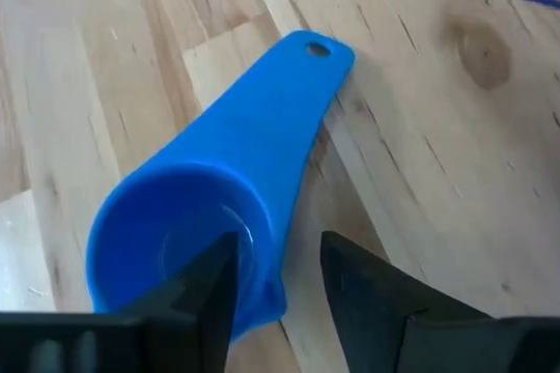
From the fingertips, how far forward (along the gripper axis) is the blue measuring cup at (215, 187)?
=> 1.2 cm
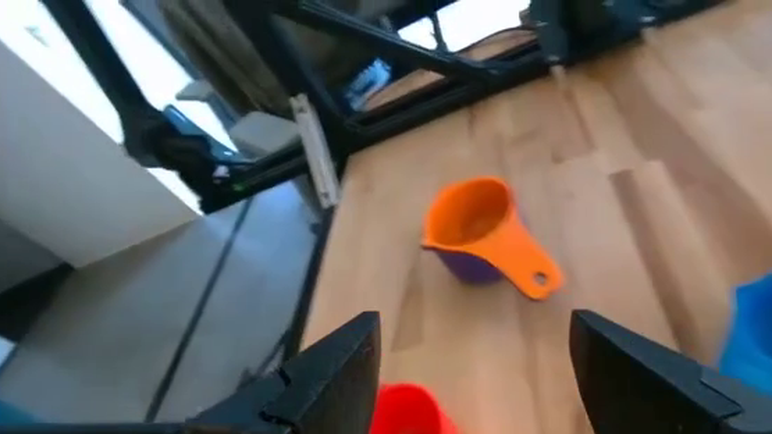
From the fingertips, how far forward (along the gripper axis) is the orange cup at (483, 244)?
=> 22.4 cm
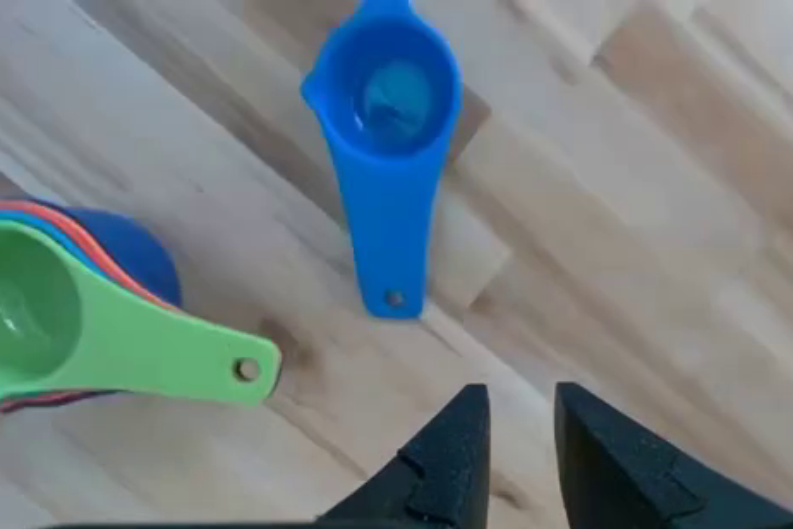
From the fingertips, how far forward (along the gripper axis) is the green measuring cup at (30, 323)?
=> 12.7 cm
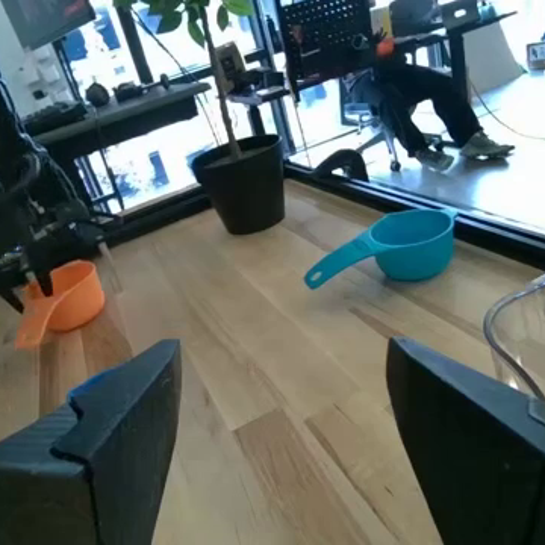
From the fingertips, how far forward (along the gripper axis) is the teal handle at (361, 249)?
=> 30.4 cm
